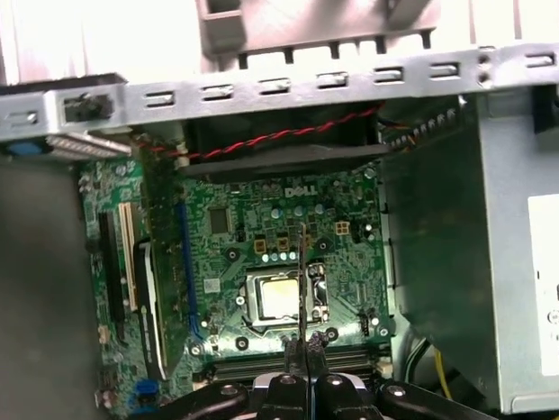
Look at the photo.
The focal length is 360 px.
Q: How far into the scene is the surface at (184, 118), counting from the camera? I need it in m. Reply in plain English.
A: The surface at (184, 118) appears at a camera distance of 0.137 m.
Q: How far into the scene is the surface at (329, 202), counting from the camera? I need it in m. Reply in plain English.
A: The surface at (329, 202) appears at a camera distance of 0.294 m.
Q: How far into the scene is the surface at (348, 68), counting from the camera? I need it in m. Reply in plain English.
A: The surface at (348, 68) appears at a camera distance of 0.135 m.
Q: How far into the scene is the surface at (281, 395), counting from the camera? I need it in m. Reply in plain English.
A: The surface at (281, 395) appears at a camera distance of 0.103 m.
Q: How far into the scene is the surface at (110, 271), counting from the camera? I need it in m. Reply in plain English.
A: The surface at (110, 271) appears at a camera distance of 0.291 m.
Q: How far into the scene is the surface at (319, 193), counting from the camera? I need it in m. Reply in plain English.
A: The surface at (319, 193) appears at a camera distance of 0.294 m.
